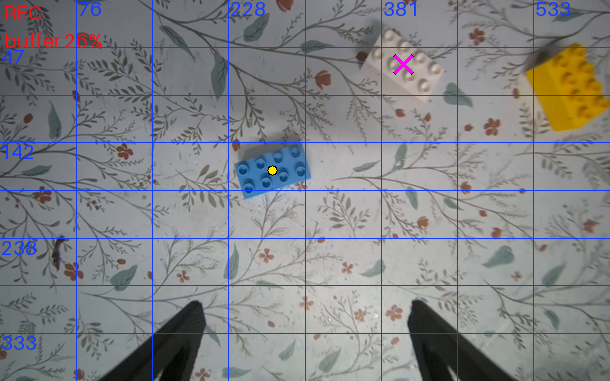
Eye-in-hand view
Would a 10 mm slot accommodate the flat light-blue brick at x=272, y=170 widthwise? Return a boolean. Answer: false
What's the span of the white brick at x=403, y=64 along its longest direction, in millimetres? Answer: 64 mm
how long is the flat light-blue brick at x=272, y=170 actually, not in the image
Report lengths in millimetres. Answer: 64 mm
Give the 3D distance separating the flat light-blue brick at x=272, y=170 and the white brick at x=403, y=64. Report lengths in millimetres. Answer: 144 mm
